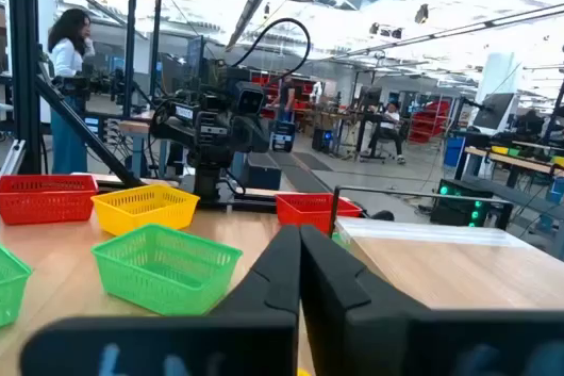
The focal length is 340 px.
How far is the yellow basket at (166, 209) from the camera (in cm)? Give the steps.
Physical span ≈ 16.6 cm
Edges: (97, 213), (196, 203)
Span in the image = √((196 − 97)² + (213 − 203)²) = 100 px
Depth = focal length × physical span / span in the image = 340 × 16.6 / 100 = 56.4 cm
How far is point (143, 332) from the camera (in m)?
0.033
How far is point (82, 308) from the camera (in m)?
0.385
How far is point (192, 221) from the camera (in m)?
0.683
